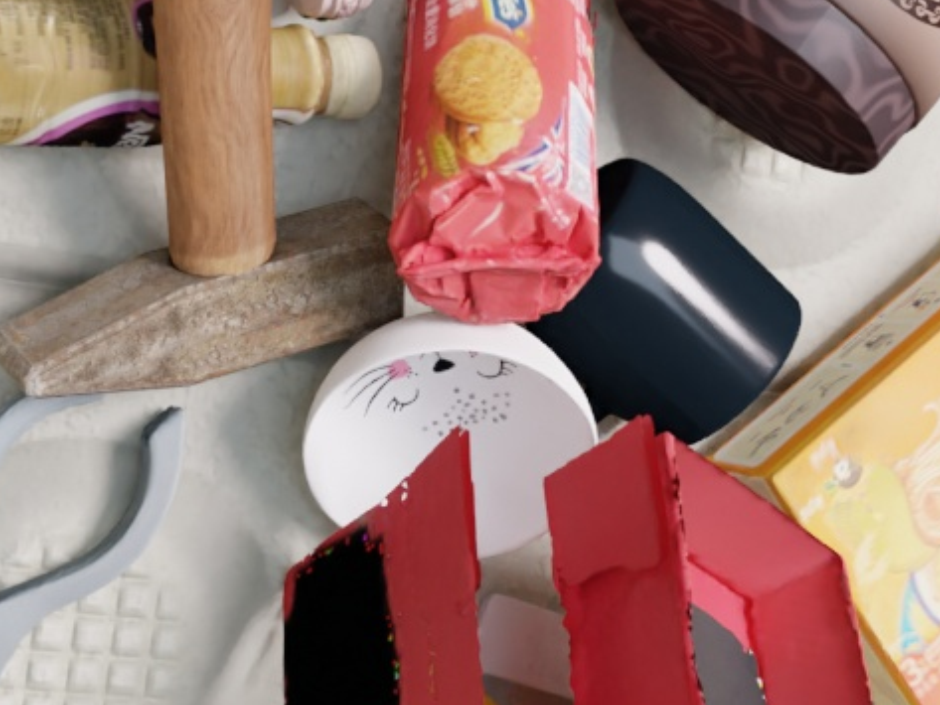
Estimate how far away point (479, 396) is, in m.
0.694
